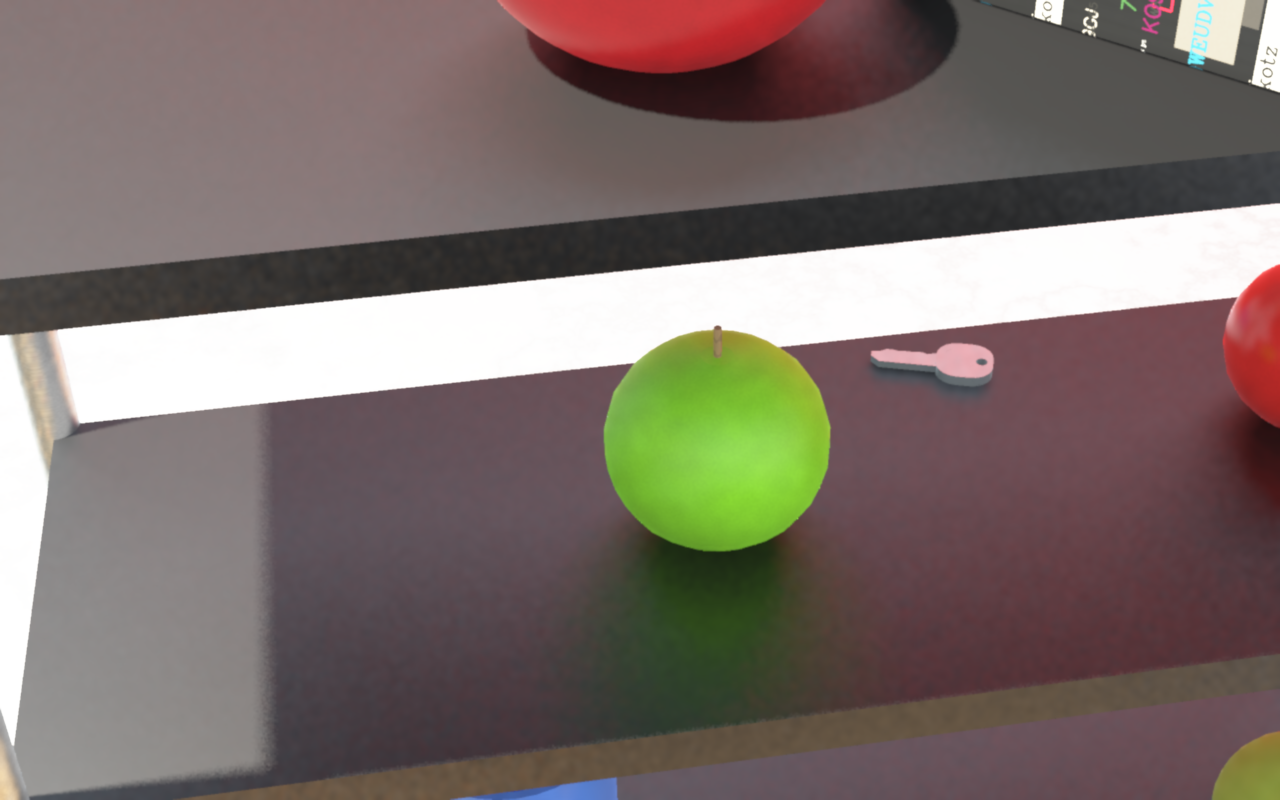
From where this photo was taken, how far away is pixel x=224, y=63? 49.8cm
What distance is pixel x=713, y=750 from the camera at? 54.6cm
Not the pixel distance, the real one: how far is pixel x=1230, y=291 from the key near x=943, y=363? 184.3cm
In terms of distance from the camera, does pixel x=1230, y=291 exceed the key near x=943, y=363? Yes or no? yes
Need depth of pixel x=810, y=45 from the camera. 50.0cm
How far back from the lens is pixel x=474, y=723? 54.4cm
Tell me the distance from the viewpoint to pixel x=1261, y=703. 77.6cm
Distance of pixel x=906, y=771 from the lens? 75.1cm
